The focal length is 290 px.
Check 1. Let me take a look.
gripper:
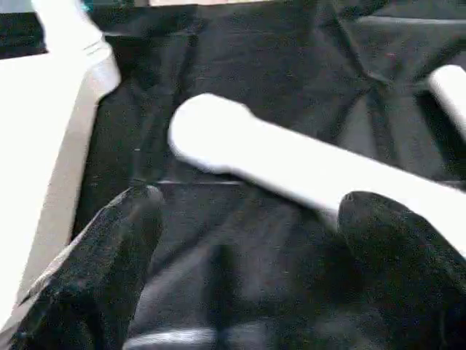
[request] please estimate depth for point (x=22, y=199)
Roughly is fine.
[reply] 16 cm.
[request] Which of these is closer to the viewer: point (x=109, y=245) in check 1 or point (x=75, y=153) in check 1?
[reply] Point (x=109, y=245) in check 1.
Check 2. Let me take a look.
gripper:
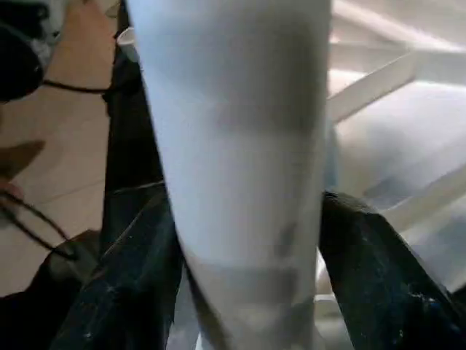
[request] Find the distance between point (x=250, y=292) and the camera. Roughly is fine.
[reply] 7 cm.
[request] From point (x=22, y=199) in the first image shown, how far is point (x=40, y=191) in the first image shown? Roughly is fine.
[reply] 1 cm.
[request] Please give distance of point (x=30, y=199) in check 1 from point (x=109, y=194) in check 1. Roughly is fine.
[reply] 4 cm.
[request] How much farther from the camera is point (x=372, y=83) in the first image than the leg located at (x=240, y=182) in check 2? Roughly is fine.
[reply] 19 cm.
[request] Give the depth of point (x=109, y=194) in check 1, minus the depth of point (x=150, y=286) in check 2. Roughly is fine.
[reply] 13 cm.
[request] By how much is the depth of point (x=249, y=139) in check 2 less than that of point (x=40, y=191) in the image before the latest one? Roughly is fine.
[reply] 11 cm.
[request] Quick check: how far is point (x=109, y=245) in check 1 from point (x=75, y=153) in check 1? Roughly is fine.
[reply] 16 cm.
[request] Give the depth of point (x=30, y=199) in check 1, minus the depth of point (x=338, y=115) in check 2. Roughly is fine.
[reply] -8 cm.
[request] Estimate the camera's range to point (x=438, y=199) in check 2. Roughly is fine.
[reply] 17 cm.
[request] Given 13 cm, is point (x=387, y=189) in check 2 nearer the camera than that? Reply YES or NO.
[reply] NO.
